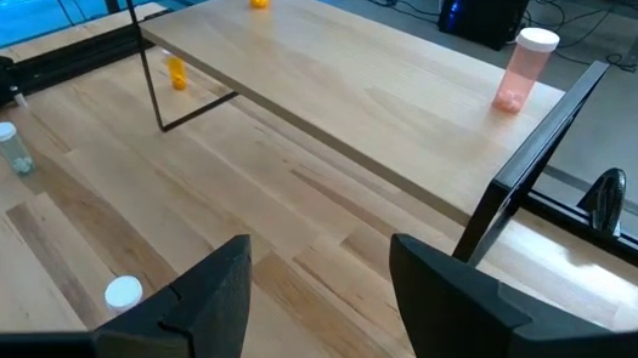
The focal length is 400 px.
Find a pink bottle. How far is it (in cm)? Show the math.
Location: (537, 40)
Opposite edges: (510, 62), (537, 76)
Span in the image = sqrt((537 - 510)**2 + (76 - 62)**2) = 30 px
Real span ~ 2.3 cm
Distance from the camera = focal length * real span / span in the image = 400 * 2.3 / 30 = 30.7 cm
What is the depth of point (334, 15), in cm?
46.0
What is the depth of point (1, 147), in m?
0.446
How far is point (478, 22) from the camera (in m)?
2.577
